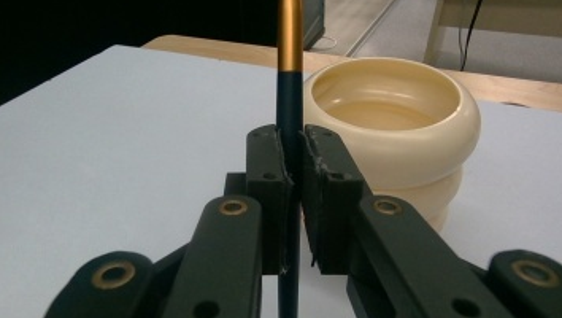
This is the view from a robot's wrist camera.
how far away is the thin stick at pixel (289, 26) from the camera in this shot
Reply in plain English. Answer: Relative to the camera, the thin stick at pixel (289, 26) sits at a depth of 0.107 m.
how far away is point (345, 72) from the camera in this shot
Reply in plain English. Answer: Relative to the camera, point (345, 72) sits at a depth of 0.220 m.
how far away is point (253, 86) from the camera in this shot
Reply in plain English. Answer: Relative to the camera, point (253, 86) sits at a depth of 0.402 m.
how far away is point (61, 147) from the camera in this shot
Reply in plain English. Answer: Relative to the camera, point (61, 147) sits at a depth of 0.342 m.
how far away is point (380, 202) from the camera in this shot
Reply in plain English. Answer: Relative to the camera, point (380, 202) sits at a depth of 0.078 m.
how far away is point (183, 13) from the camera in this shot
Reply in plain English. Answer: Relative to the camera, point (183, 13) sits at a depth of 1.420 m.
